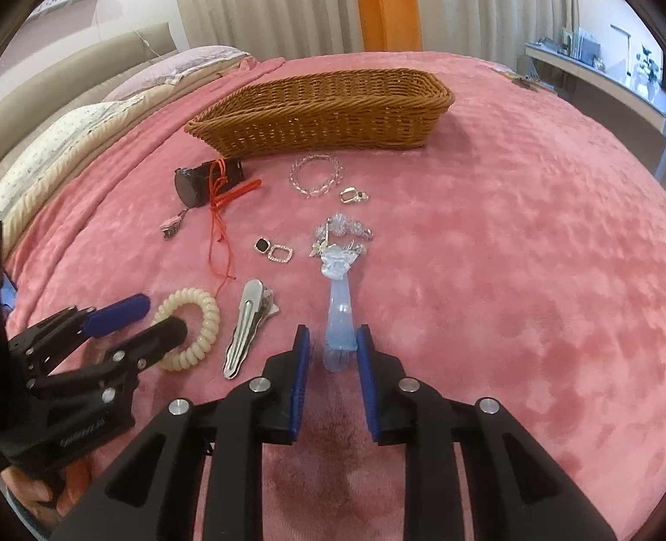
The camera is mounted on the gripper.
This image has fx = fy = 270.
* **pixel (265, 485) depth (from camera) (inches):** 3.4
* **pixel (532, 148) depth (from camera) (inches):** 9.0
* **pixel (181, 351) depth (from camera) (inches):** 5.3
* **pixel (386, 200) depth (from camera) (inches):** 7.5
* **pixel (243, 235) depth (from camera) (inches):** 7.5
